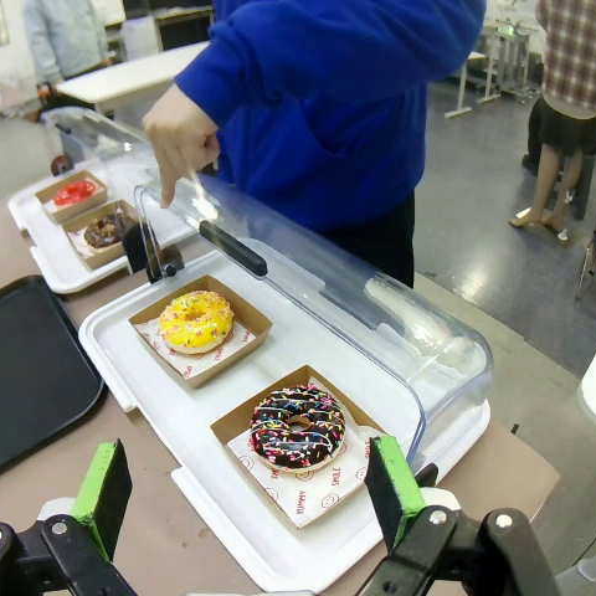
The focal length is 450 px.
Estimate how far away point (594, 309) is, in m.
1.698
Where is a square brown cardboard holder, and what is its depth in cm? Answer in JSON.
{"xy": [248, 317], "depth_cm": 56.6}
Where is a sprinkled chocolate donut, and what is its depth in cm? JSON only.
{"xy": [307, 447], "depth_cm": 40.6}
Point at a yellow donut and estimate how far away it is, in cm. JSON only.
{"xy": [196, 319], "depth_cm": 54.8}
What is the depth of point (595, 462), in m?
1.200
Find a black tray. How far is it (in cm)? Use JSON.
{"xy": [9, 375], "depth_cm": 54.1}
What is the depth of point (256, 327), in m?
0.558
